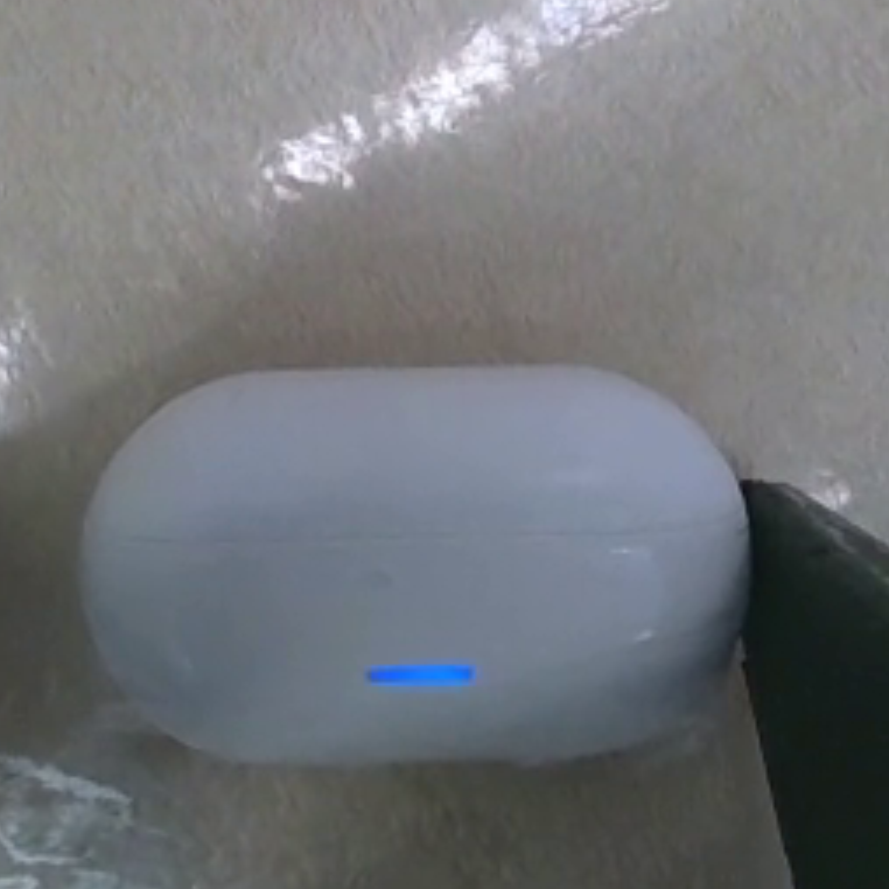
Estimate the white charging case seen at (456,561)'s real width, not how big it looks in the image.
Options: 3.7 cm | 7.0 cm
3.7 cm
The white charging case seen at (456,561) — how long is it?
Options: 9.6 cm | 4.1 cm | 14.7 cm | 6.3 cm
6.3 cm
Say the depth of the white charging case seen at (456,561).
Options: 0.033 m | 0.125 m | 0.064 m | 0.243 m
0.125 m
